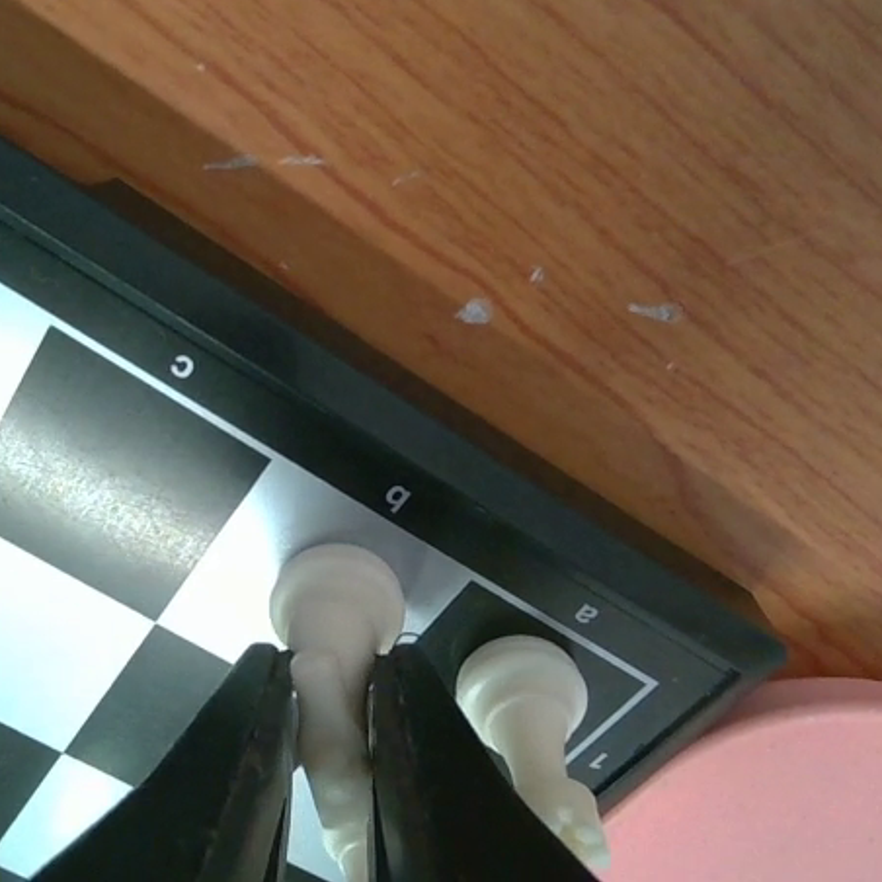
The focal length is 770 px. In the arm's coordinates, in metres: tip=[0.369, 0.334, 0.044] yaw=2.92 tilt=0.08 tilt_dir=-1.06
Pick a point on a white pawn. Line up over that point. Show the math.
White pawn: at (521, 697)
Where the gripper would land: (339, 685)
Error right in the picture: about 0.024 m
Error up in the picture: about -0.005 m
Picture right, in the arm's axes = (cos(yaw), sin(yaw)) = (cos(2.92), sin(2.92)) = (-0.976, 0.220)
Picture up, in the arm's axes = (-sin(yaw), cos(yaw)) = (-0.220, -0.976)
Move = error right * picture right + error up * picture up = 0.024 * (-0.976, 0.220) + (-0.005) * (-0.220, -0.976) = (-0.022, 0.010) m
Target = tip + move = (0.369, 0.334) + (-0.022, 0.010) = (0.347, 0.344) m
Length of the move = sqrt((-0.022)^2 + 0.010^2) = 0.024 m
Lined up already (within 0.02 m)? 0.024 >= 0.02, so no
